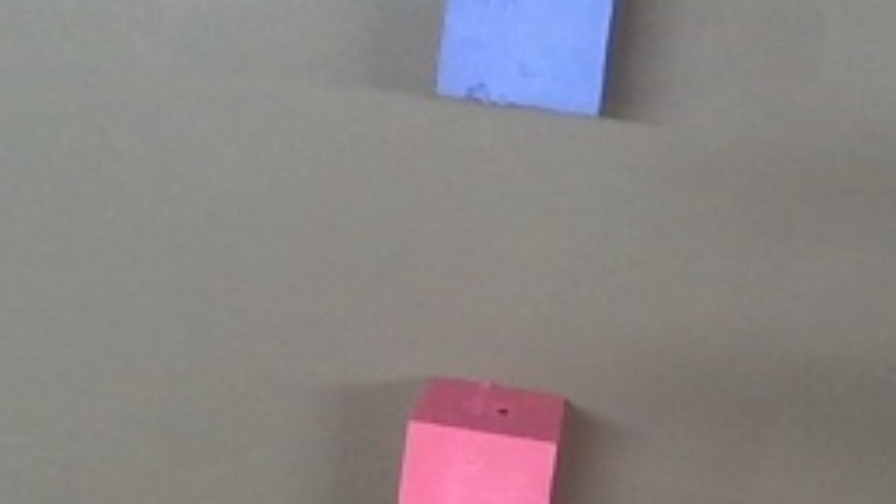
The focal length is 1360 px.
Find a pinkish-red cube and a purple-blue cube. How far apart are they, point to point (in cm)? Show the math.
Pinkish-red cube: at (481, 439), depth ≈ 53.6 cm
Purple-blue cube: at (526, 8), depth ≈ 50.2 cm
Offset across the image ≈ 16.5 cm
Depth offset = 53.6 - 50.2 = 3.4 cm
Distance = √(offset across the image² + depth offset²) = √(16.5² + 3.4²) = 16.8 cm
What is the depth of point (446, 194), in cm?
57.6
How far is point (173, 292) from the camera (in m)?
0.586
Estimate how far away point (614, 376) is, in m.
0.589
